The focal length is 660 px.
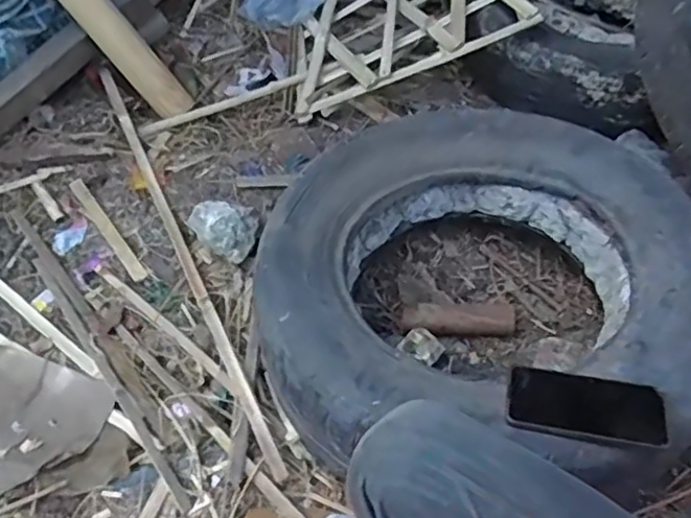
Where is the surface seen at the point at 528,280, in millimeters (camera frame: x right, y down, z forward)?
(300, 35, 1071)

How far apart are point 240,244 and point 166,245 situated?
0.128 meters

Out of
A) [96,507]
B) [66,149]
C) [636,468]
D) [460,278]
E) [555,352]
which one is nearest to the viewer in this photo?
[636,468]

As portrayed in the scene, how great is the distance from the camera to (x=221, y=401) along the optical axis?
92.4cm

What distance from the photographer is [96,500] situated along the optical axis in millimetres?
835

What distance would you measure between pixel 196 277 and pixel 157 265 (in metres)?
0.076

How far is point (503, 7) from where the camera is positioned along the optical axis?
4.154 feet

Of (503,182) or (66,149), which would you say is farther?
(66,149)

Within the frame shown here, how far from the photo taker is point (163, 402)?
0.939 meters

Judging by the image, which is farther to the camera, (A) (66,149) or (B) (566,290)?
(A) (66,149)

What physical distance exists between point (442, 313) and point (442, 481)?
22.05 inches

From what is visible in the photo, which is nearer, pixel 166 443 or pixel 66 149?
pixel 166 443

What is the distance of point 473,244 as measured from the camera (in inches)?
43.56

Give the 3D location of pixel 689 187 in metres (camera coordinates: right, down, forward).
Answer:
(0.546, -0.114, 1.035)

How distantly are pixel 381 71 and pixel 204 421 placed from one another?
2.391 ft

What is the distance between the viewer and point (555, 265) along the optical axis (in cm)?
109.3

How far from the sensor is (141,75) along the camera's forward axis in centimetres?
132.1

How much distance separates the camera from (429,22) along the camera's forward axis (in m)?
1.278

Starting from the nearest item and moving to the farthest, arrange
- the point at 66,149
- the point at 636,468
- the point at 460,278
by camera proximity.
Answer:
1. the point at 636,468
2. the point at 460,278
3. the point at 66,149

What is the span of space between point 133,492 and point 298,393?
0.899 ft

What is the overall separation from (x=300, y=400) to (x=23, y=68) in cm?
91.0

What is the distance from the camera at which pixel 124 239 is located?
110.1 cm

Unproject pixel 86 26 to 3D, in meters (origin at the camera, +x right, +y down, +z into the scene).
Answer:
(-0.503, -0.452, 1.280)
